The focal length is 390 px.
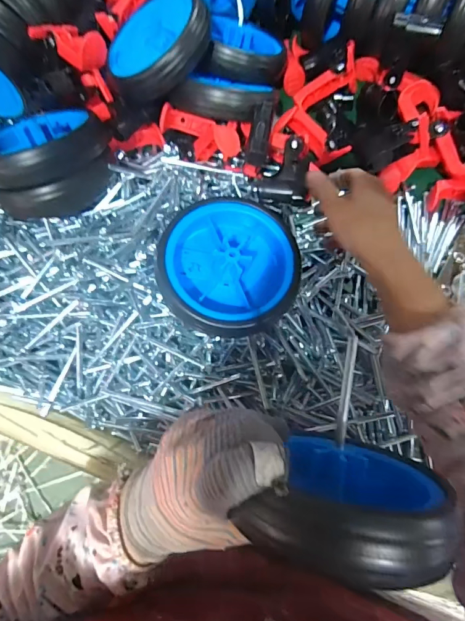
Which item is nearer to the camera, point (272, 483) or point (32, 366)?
point (272, 483)

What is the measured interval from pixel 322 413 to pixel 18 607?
0.948 feet

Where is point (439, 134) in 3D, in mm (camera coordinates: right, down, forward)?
(252, -214, 473)

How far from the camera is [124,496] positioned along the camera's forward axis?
26.7 centimetres

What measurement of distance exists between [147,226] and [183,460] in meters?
0.272

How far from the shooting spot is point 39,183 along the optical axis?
15.65 inches

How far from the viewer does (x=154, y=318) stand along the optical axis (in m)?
0.398

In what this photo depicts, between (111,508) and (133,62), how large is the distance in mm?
445

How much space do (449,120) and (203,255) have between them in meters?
0.345

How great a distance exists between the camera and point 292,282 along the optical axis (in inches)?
13.96

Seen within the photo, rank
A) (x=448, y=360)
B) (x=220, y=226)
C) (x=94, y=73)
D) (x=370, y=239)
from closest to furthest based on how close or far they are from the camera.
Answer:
(x=448, y=360)
(x=370, y=239)
(x=220, y=226)
(x=94, y=73)

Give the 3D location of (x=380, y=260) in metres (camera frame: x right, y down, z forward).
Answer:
(0.127, -0.043, 0.333)

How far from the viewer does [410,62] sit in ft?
1.621

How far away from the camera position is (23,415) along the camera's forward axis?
0.396m

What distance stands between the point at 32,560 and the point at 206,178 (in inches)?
15.61

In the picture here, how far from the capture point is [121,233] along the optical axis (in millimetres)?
423

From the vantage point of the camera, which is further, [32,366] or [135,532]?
[32,366]

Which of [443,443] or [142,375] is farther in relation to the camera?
[142,375]

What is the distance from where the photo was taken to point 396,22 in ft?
1.499

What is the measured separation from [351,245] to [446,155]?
23.4cm

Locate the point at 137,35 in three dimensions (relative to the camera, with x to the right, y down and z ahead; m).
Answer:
(-0.111, -0.320, 0.453)

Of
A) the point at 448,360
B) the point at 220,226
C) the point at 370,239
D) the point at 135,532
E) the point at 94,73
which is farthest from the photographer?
the point at 94,73

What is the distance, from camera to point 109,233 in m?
0.420
